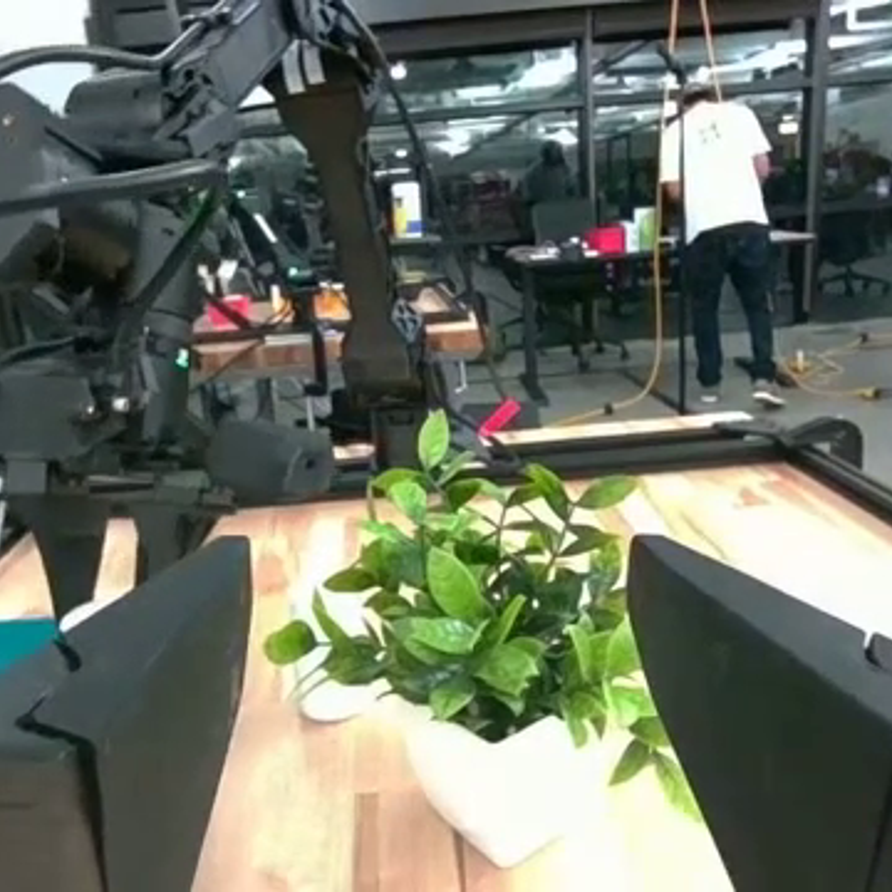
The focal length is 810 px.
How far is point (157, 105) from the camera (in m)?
0.369
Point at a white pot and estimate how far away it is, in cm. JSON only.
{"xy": [516, 791], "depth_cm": 32.5}
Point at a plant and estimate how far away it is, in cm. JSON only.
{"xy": [494, 642], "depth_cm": 30.1}
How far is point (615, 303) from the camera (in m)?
4.361
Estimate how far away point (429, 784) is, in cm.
34.3
